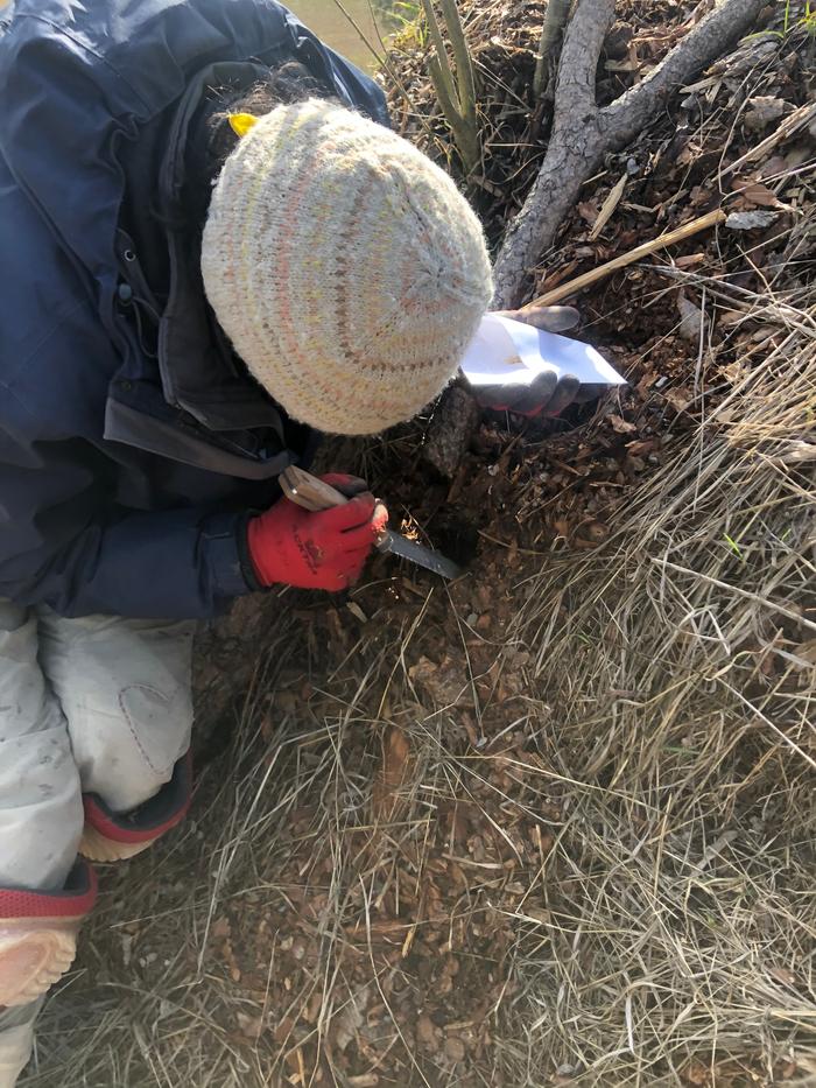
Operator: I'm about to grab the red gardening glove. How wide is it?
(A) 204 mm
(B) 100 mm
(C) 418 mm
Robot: B
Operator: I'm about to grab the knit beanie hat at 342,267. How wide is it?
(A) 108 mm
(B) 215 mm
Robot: B
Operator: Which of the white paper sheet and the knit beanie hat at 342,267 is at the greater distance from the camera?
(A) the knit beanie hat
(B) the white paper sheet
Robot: B
